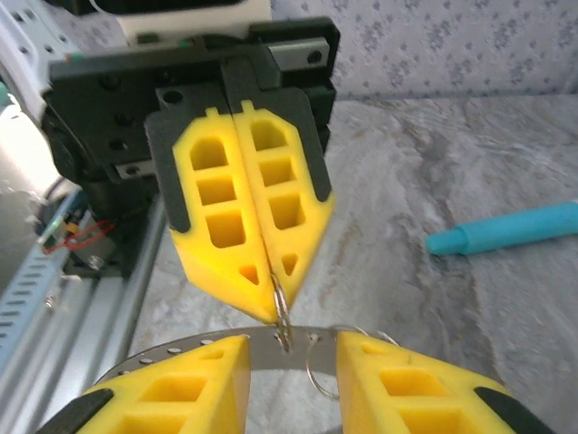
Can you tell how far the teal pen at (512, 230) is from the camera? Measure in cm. 35.7cm
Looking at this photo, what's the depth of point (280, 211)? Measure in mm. 111mm
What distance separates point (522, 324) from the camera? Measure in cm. 31.1cm
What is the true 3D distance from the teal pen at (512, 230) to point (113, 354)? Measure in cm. 39.3cm
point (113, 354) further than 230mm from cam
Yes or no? Yes
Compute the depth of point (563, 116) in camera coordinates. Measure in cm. 58.0cm
